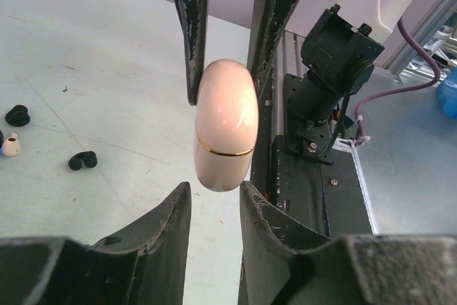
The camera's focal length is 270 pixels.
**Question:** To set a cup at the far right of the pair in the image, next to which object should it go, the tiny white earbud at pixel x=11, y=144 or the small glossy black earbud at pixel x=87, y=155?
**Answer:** The small glossy black earbud

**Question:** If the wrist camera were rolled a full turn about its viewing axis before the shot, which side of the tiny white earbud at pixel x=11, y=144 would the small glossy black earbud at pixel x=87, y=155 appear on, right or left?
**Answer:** Right

